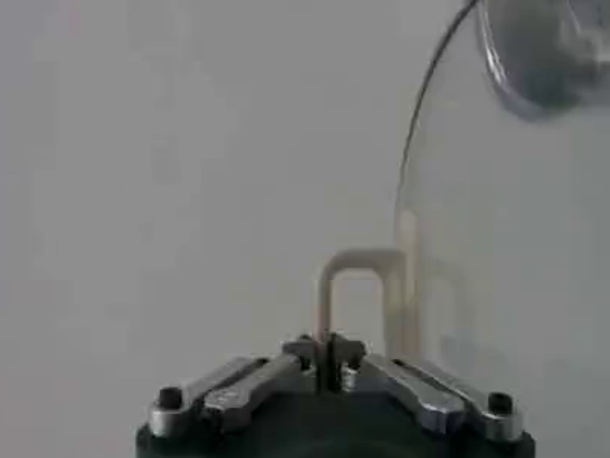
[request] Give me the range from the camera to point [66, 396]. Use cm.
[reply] Its depth is about 48.5 cm.
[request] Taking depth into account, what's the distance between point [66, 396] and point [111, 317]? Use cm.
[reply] About 8.6 cm.
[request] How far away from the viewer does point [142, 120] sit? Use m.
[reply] That's 0.528 m.
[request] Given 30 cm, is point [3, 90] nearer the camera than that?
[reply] no
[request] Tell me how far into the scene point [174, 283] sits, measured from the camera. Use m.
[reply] Around 0.497 m.
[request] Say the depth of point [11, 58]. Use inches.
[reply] The depth is 21.6 in.
